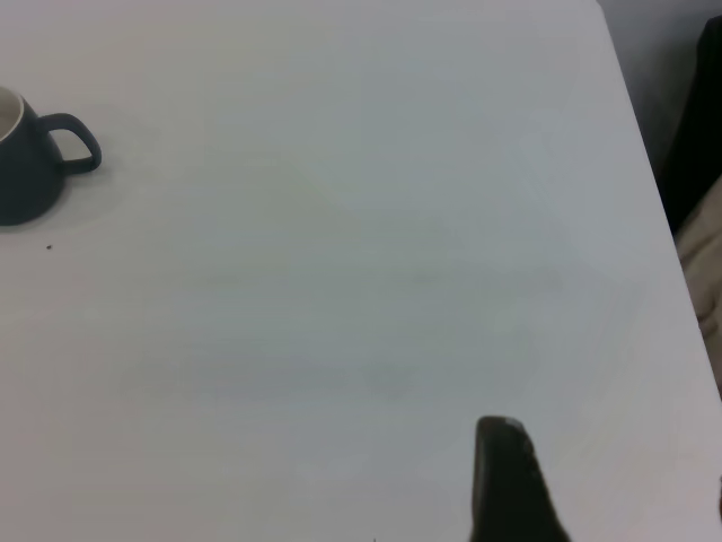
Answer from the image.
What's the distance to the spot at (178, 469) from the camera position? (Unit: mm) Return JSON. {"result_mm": 470}
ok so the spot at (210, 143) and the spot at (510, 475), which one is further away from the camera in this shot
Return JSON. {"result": "spot at (210, 143)"}
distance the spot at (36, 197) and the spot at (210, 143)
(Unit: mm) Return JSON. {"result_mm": 150}
